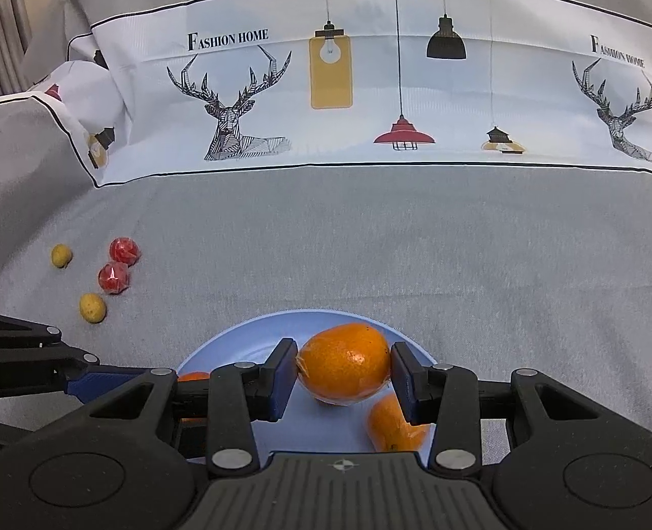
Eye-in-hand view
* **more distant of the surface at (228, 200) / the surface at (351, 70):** The surface at (351, 70)
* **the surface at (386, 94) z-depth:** 20 in
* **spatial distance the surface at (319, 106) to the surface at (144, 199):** 11 in
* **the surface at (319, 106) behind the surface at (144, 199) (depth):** 3 in
